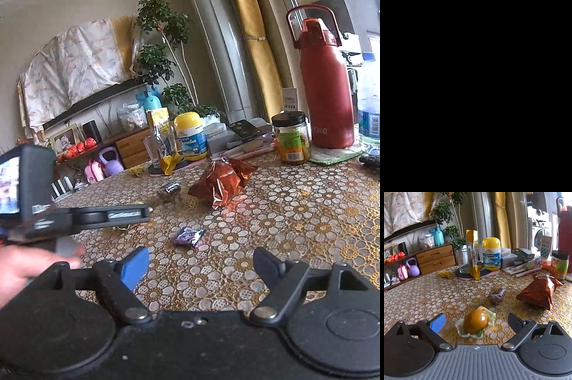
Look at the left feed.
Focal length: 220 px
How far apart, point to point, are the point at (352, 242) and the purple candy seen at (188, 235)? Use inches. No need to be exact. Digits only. 7
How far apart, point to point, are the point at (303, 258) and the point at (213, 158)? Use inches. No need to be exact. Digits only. 13
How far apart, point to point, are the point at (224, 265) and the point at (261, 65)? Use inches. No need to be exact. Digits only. 57
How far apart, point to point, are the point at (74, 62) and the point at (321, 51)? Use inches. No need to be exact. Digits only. 70
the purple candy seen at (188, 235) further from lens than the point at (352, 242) Yes
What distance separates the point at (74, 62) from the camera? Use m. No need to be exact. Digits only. 1.36
